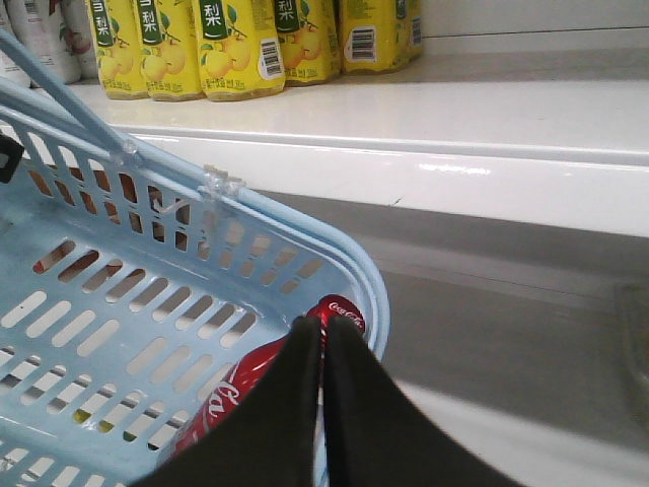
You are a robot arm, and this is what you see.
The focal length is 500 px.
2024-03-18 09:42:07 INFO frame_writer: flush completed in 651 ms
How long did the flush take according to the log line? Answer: 651 ms
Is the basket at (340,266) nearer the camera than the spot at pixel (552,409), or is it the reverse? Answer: The basket at (340,266)
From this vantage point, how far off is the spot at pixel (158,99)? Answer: Around 0.433 m
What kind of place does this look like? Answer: Store-style shelving
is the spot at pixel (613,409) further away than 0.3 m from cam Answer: Yes
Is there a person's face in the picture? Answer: No, there is no face in view.
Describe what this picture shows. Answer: A light blue plastic basket with slotted sides holds a red item, in front of white shelving with a row of yellow drink packs on it, and a dark gripper shows at the bottom.
